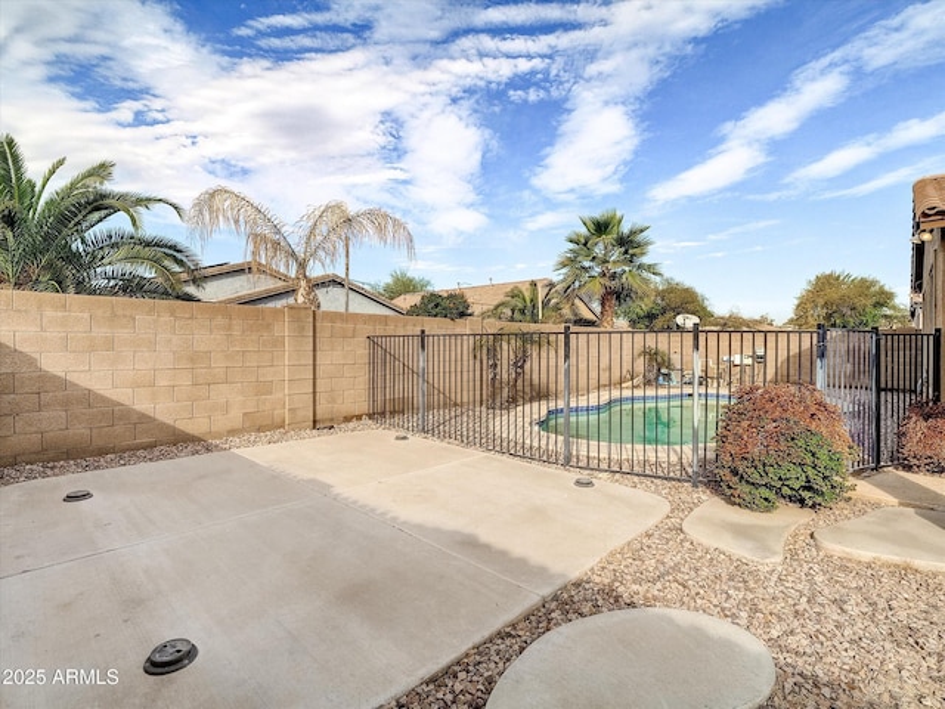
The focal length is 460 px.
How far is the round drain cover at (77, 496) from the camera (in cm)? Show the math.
Edge pixels: (63, 498), (93, 494)
Real size: about 27.0 cm
Apparent size = sqrt((93 - 63)^2 + (498 - 494)^2) = 30 px
Depth = focal length * real size / apparent size = 460 * 27.0 / 30 = 414.0 cm
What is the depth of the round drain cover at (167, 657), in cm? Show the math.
Edge pixels: (143, 666), (197, 648)
Real size: about 25.2 cm
Apparent size = sqrt((197 - 143)^2 + (666 - 648)^2) = 57 px
Depth = focal length * real size / apparent size = 460 * 25.2 / 57 = 203.4 cm
